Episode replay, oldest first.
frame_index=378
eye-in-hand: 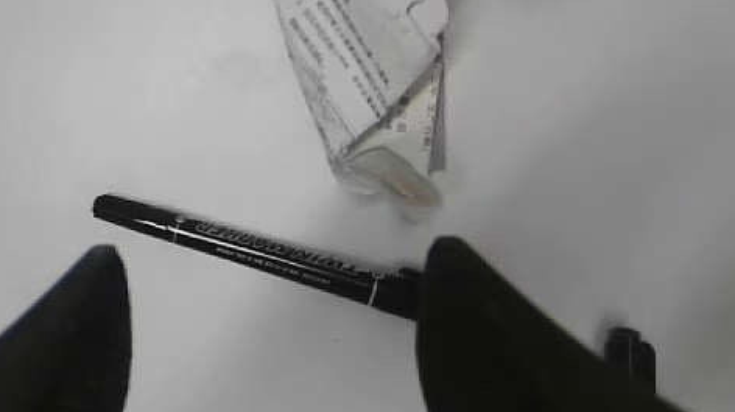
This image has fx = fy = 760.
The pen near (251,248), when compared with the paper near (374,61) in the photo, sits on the left.
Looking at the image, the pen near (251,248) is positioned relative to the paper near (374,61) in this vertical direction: down.
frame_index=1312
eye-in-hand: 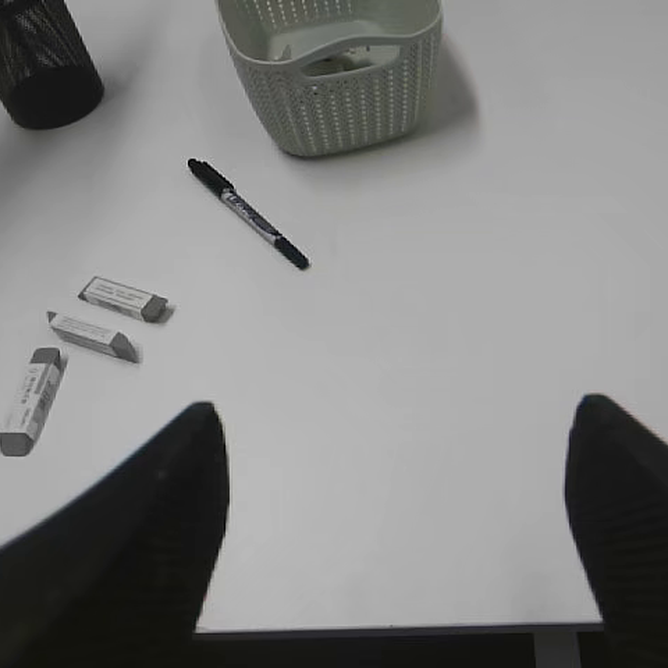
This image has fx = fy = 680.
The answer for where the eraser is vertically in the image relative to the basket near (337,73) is down.
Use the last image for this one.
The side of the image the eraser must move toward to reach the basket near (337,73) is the right.
